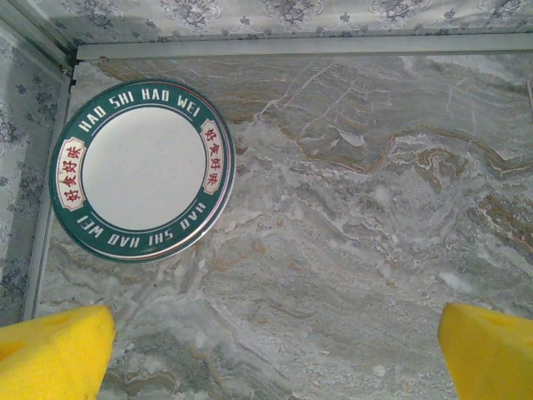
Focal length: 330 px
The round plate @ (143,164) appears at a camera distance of 34.1 cm.
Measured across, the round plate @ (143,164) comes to 19.0 cm.
